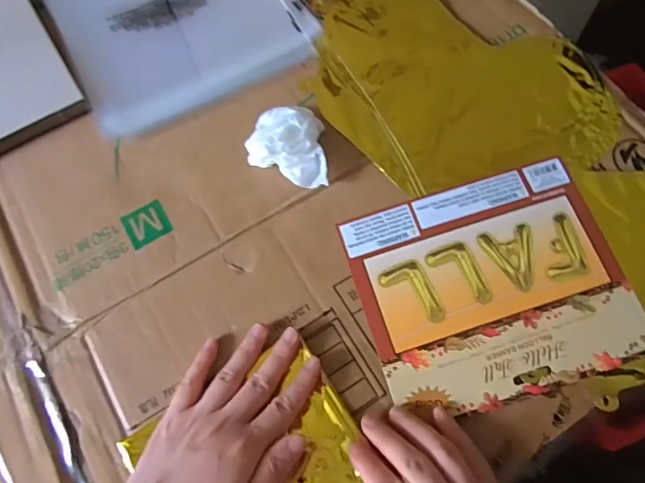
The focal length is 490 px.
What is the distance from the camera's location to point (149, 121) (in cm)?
43.9

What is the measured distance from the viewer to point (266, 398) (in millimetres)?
327

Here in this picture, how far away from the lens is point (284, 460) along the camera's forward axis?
303 millimetres

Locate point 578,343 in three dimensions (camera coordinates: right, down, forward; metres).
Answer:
(0.181, 0.072, 0.340)

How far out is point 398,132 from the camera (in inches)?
16.29

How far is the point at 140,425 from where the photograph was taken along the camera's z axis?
1.144 ft

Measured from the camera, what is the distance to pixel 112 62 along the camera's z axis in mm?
457

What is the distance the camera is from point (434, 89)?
42.8cm

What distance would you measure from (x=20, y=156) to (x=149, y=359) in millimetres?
222

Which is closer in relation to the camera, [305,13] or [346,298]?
[346,298]

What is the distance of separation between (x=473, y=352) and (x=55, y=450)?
295 mm

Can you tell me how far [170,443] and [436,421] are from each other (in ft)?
0.558

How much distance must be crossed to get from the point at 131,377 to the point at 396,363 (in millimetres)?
189

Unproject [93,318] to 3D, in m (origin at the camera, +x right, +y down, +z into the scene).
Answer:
(-0.171, 0.057, 0.377)

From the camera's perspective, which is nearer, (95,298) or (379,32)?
(95,298)

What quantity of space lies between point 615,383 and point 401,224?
0.187m

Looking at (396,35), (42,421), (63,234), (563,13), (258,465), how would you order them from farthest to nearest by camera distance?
(563,13) > (396,35) > (63,234) > (42,421) > (258,465)

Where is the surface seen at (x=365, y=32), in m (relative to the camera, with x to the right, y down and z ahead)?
(0.040, -0.195, 0.453)

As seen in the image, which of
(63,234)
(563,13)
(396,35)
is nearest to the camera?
(63,234)

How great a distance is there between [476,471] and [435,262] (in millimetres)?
142

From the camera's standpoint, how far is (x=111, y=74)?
17.75 inches

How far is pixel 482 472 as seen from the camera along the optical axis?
30.7 centimetres
